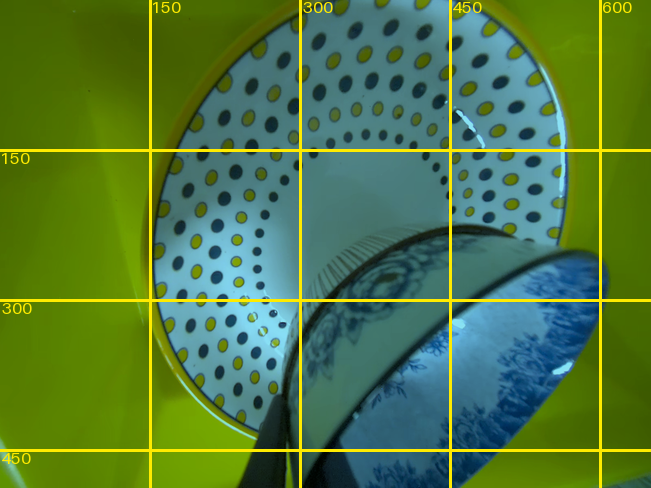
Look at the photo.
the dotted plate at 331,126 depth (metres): 0.13
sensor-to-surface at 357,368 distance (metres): 0.07
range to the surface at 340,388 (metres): 0.07
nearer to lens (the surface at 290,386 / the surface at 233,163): surface at 290,386
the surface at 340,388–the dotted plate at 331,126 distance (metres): 0.10
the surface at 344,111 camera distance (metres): 0.12
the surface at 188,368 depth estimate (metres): 0.12
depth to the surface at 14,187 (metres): 0.08
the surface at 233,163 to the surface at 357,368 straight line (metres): 0.09
